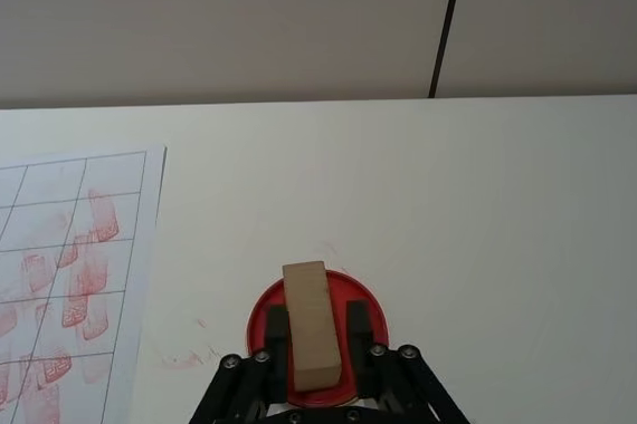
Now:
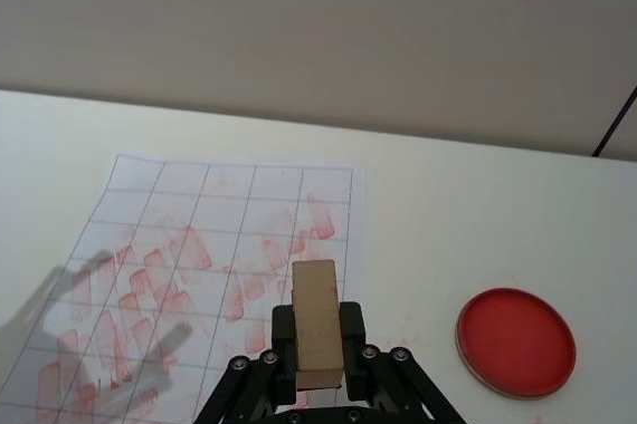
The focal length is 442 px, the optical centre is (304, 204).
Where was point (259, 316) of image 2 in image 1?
[4, 358]
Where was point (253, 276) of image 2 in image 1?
[5, 305]
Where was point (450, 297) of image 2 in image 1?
[257, 287]
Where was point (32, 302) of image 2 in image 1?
out of view
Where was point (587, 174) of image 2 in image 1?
[417, 118]
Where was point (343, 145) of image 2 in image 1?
[139, 125]
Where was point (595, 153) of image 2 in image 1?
[427, 94]
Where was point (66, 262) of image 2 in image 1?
out of view
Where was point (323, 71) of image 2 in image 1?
[90, 37]
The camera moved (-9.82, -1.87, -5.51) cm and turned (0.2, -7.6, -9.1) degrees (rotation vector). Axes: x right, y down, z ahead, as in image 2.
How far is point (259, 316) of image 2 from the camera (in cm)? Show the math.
In image 1: (4, 358)
Lens distortion: small
Corrected for the turn = (4, 358) rotated by (-0.2, 7.6, 9.1) degrees = (64, 306)
Disparity in x = 64 − 259 = -195 px
Pixels from centre = 64 − 304 = -240 px
Depth = (focal length × move right − pixels from centre × move ahead) ÷ disparity = (442 × (-9.82) − (-240) × (-5.51)) ÷ (-195) = (-4340.44 − 1322.4) ÷ (-195) = -5662.84 ÷ (-195) = 29.0 cm
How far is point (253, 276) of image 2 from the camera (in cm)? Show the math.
In image 1: (5, 305)
Lens distortion: small
Corrected for the turn = (5, 305) rotated by (-0.2, 7.6, 9.1) degrees = (73, 258)
Disparity in x = 73 − 253 = -180 px
Pixels from centre = 73 − 304 = -231 px
Depth = (focal length × move right − pixels from centre × move ahead) ÷ disparity = (442 × (-9.82) − (-231) × (-5.51)) ÷ (-180) = (-4340.44 − 1272.81) ÷ (-180) = -5613.25 ÷ (-180) = 31.2 cm
